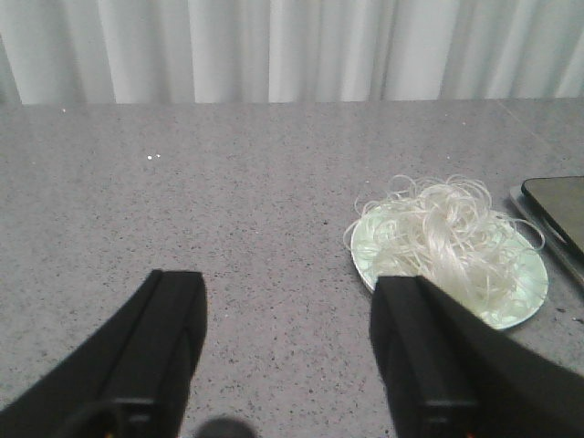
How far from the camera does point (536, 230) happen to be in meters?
0.498

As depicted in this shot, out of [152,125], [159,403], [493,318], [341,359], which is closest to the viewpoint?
[159,403]

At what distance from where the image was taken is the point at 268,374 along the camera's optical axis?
35.3cm

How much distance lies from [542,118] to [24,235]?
76.5 centimetres

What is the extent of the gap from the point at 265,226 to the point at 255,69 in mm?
359

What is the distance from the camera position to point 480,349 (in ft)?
0.255

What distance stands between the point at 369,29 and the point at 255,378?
574 millimetres

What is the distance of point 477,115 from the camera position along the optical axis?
2.444 feet

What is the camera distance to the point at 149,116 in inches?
28.39

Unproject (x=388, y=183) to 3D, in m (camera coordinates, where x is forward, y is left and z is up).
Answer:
(0.574, -0.123, 0.019)

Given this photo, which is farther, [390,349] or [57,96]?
[57,96]

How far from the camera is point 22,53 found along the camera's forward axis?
2.290 feet

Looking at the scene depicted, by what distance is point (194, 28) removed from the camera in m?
0.695

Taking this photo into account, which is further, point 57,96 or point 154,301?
point 57,96

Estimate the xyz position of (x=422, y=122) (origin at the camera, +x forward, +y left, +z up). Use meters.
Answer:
(0.722, -0.209, 0.122)

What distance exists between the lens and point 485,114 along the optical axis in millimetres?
749

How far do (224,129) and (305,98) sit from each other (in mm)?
180

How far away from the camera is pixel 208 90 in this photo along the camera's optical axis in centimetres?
75.8

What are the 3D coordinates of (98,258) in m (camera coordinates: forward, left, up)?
(0.454, 0.196, -0.060)

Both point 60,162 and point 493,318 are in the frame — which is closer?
point 493,318

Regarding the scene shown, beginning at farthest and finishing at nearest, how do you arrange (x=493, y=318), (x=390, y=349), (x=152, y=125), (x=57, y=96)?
(x=57, y=96) → (x=152, y=125) → (x=493, y=318) → (x=390, y=349)

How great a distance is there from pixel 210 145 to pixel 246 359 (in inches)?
14.19

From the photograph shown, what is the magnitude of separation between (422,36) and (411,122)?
0.148m
